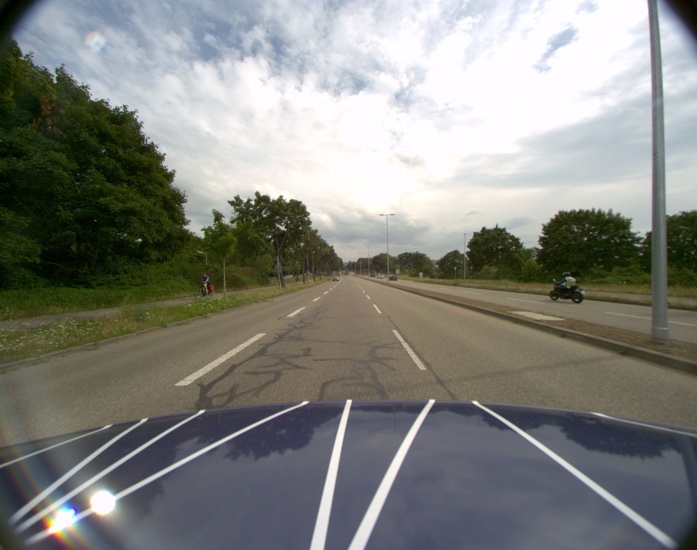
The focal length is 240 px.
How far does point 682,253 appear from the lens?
31.1 metres

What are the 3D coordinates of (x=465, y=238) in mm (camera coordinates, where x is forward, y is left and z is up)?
(42328, -20036, 6748)

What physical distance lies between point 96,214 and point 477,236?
51.4 m

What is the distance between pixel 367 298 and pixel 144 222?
46.7 ft

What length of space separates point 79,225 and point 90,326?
7.18 meters

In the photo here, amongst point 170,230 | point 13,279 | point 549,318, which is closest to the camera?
point 549,318

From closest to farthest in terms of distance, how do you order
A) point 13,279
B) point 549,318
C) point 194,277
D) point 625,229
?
point 549,318
point 13,279
point 194,277
point 625,229

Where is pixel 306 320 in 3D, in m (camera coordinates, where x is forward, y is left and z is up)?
(9.41, 1.68, -1.64)

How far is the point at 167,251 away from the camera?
1747cm

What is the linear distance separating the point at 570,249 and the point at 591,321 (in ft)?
122

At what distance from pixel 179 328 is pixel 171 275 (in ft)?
44.3

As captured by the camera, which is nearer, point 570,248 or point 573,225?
point 570,248

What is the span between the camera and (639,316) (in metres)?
9.20

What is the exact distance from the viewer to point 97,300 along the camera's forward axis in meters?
11.9

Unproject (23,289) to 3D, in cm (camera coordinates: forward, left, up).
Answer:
(1084, 1446, -53)

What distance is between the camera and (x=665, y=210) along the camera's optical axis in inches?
167

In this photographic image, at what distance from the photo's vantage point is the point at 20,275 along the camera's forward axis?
1017 centimetres

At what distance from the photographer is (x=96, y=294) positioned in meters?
12.9

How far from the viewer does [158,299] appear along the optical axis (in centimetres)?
1584

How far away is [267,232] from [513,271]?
78.5 meters

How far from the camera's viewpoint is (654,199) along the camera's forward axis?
169 inches

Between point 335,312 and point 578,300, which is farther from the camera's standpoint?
point 578,300

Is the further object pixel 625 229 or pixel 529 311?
pixel 625 229
